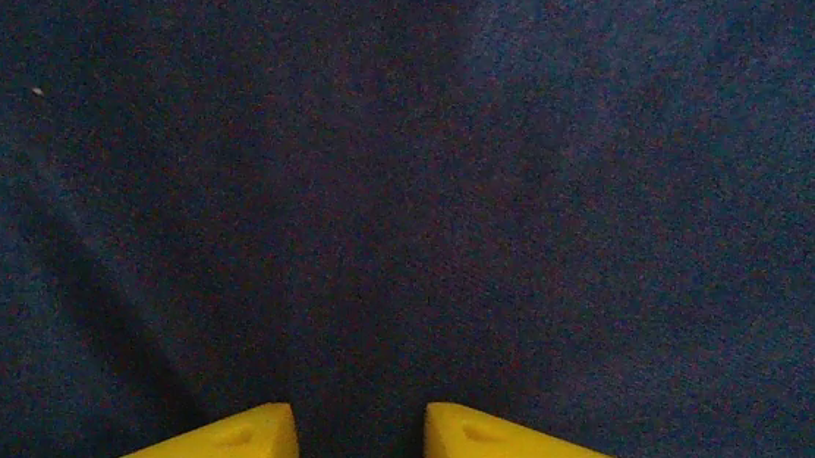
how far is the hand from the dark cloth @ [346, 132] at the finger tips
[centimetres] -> approx. 4.9 cm
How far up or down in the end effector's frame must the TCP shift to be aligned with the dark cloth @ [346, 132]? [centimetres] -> 4.8 cm up
